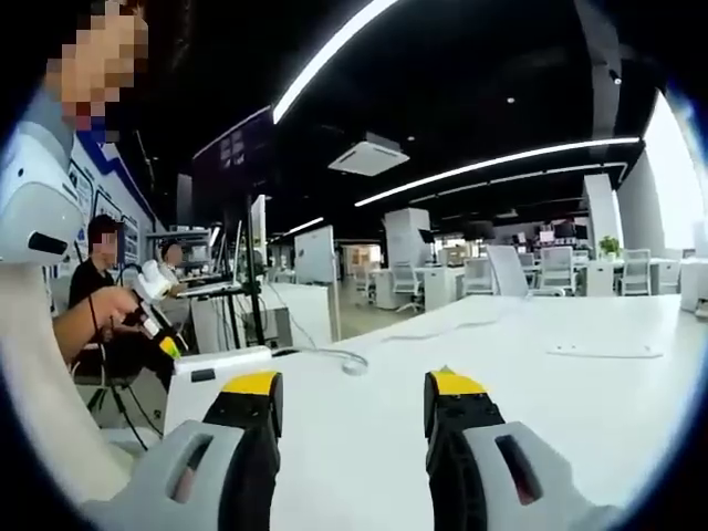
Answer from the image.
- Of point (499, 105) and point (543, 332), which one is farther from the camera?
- point (499, 105)
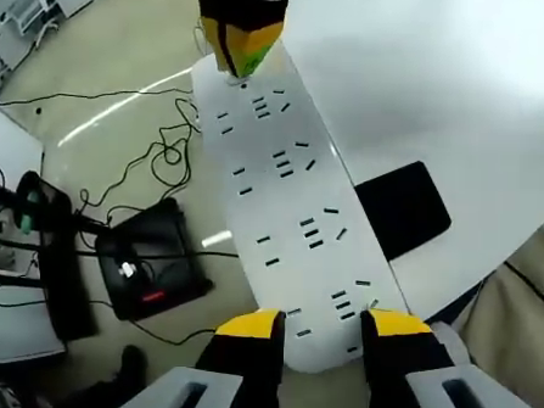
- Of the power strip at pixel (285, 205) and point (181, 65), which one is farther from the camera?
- point (181, 65)
